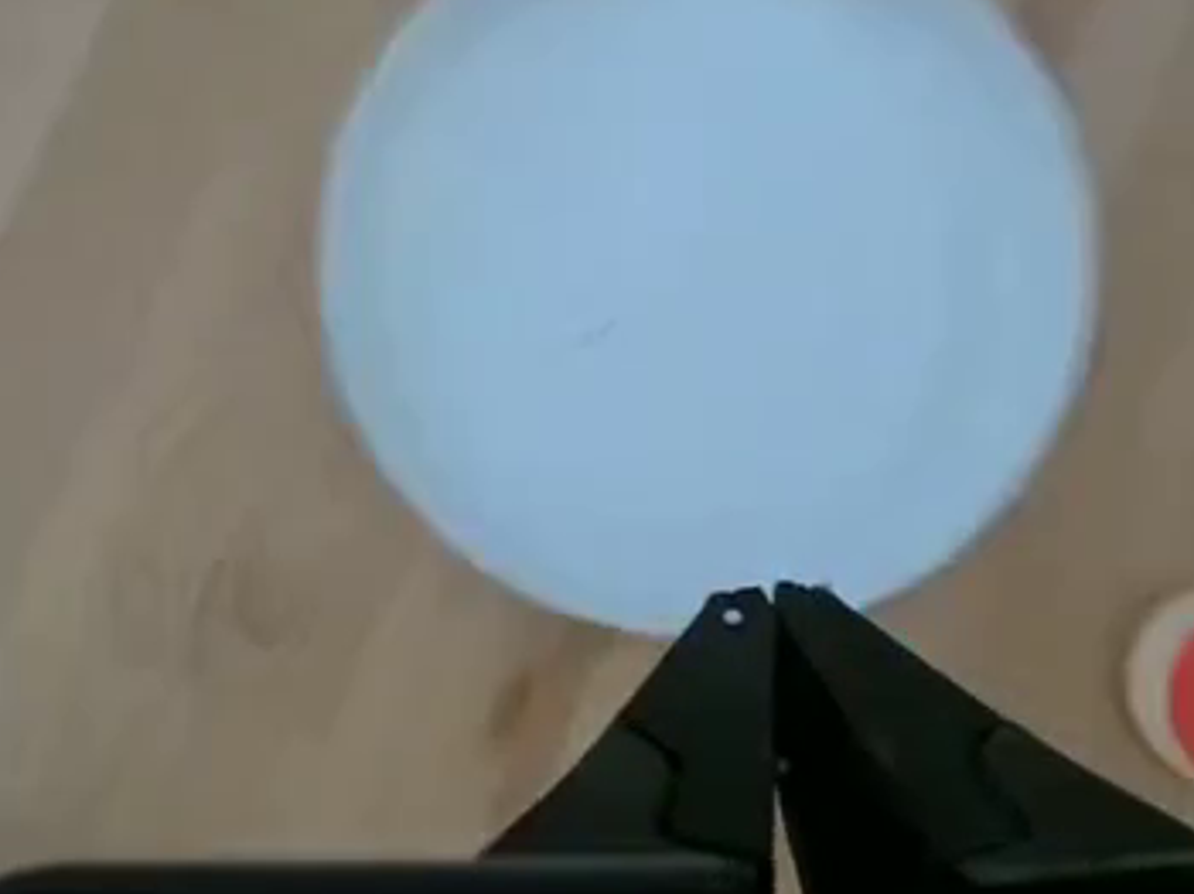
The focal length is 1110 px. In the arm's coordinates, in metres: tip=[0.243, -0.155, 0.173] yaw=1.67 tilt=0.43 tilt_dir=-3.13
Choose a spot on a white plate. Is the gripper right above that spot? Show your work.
White plate: at (701, 243)
Where the gripper would land: (672, 550)
Error right in the picture ≈ 0.008 m
Error up in the picture ≈ 0.082 m
Picture right, in the arm's axes = (cos(yaw), sin(yaw)) = (cos(1.67), sin(1.67)) = (-0.099, 0.995)
Picture up, in the arm's axes = (-sin(yaw), cos(yaw)) = (-0.995, -0.099)
Move = error right × picture right + error up × picture up = 0.008 × (-0.099, 0.995) + 0.082 × (-0.995, -0.099) = (-0.082, 0.000) m
Target = tip + move = (0.243, -0.155) + (-0.082, 0.000) = (0.161, -0.155) m
Distance to move = √((-0.082)² + 0.000²) = 0.082 m
Lined up (within 0.02 m)? 0.082 ≥ 0.02, so no
